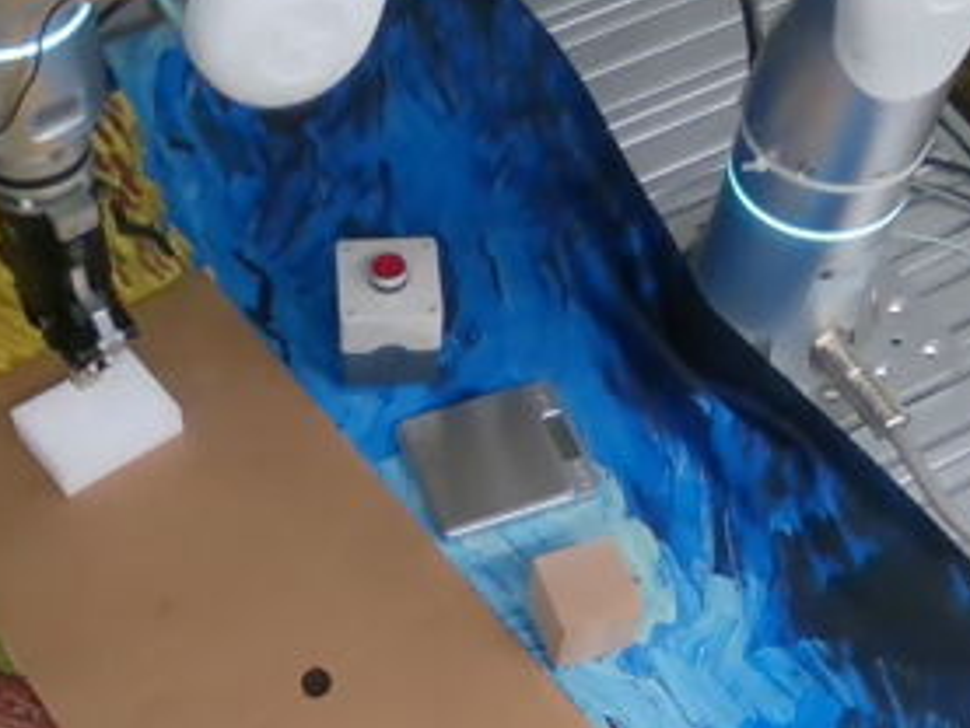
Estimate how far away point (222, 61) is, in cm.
75.9
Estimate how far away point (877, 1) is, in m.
0.898
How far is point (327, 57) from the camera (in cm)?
77.8
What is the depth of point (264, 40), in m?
0.753
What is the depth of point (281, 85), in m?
0.780
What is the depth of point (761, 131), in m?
1.047
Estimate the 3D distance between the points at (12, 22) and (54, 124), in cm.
7.3
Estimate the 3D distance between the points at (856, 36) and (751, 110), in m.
0.129
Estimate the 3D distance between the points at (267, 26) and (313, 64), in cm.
3.7
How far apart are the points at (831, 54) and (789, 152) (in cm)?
8.4
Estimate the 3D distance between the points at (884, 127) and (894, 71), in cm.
4.8
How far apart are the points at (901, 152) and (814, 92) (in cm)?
7.8
